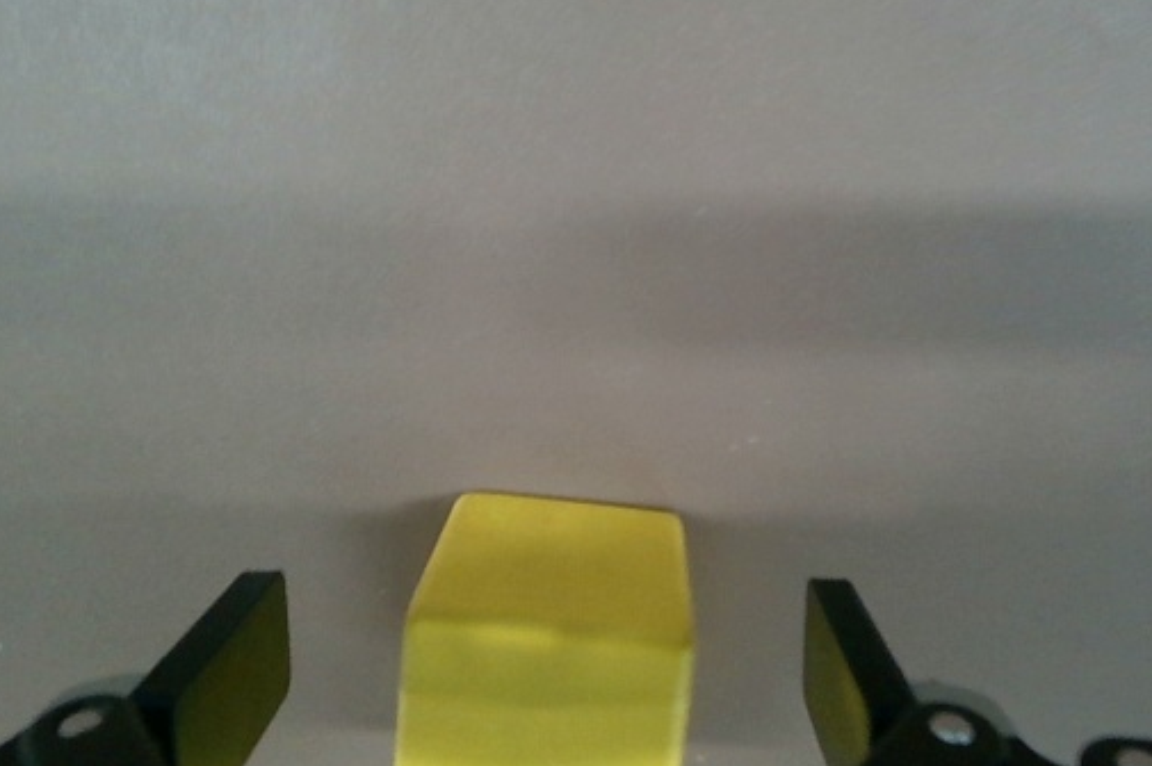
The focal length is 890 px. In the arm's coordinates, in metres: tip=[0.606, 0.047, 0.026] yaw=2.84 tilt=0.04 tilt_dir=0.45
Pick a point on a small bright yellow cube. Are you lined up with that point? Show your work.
Small bright yellow cube: at (544, 650)
Spot straight below the gripper: (554, 600)
Gap right in the picture ≈ 0.000 m
Gap up in the picture ≈ 0.000 m
Picture right, in the arm's axes = (cos(yaw), sin(yaw)) = (cos(2.84), sin(2.84)) = (-0.955, 0.297)
Picture up, in the arm's axes = (-sin(yaw), cos(yaw)) = (-0.297, -0.955)
Move = gap right × picture right + gap up × picture up = 0.000 × (-0.955, 0.297) + 0.000 × (-0.297, -0.955) = (0.000, 0.000) m
New position = tip + move = (0.606, 0.047) + (0.000, 0.000) = (0.606, 0.047) m
Distance to move = √(0.000² + 0.000²) = 0.000 m
Lined up (within 0.02 m)? 0.000 < 0.02, so yes
